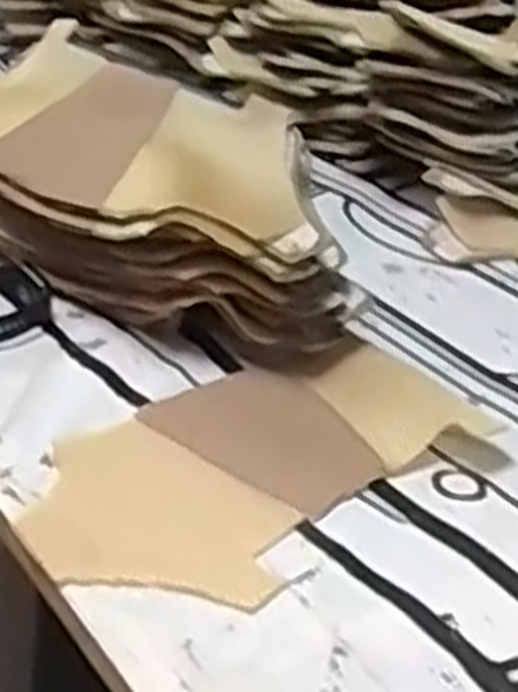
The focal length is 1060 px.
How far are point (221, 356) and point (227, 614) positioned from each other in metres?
0.233

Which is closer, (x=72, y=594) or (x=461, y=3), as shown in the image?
(x=72, y=594)

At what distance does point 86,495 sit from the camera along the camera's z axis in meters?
0.575

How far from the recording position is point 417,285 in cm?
85.2

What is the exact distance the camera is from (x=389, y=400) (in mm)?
664

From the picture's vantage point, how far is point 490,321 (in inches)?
31.99

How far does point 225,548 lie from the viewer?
55.6 centimetres

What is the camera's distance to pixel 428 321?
2.669ft

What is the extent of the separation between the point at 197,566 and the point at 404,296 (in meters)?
0.355

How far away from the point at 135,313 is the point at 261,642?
0.917 feet

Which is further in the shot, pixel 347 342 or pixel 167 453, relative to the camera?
pixel 347 342

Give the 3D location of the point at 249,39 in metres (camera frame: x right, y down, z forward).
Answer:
(-0.008, -0.311, 1.054)

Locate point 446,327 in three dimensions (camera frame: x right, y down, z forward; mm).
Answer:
(136, -16, 804)

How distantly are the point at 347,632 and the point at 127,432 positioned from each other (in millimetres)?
174

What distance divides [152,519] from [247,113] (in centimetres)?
29.7

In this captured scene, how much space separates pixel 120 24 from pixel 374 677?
90.0cm

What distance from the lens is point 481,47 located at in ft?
3.100

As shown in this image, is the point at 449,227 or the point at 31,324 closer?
the point at 31,324

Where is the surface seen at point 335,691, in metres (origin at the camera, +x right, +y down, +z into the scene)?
(0.032, 0.149, 0.498)

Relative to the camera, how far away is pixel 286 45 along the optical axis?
3.444ft

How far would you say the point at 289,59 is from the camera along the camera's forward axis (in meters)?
1.050

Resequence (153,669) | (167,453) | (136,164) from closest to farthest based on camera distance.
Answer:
(153,669) < (167,453) < (136,164)

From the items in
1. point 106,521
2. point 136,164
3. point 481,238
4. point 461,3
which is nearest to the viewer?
point 106,521
